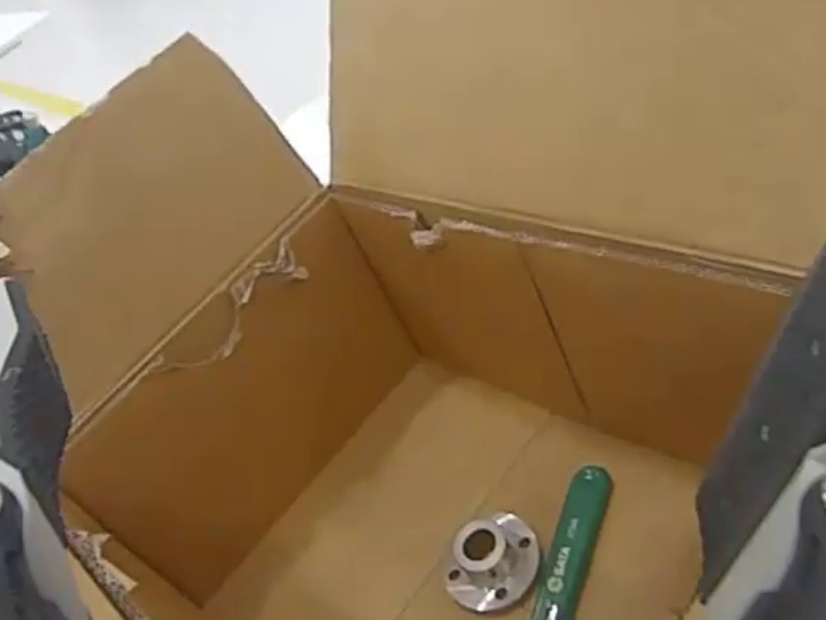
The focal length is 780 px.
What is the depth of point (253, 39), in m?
3.171
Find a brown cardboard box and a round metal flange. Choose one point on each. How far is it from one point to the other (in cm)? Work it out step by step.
Brown cardboard box: pixel (594, 174), depth: about 33.2 cm
Round metal flange: pixel (495, 558), depth: about 40.5 cm
Offset across the image: about 19.6 cm
Depth offset = 40.5 - 33.2 = 7.3 cm
Distance = sqrt(offset across the image^2 + depth offset^2) = sqrt(19.6^2 + 7.3^2) = 20.9 cm
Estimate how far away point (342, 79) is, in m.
0.462
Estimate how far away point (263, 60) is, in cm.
294.8
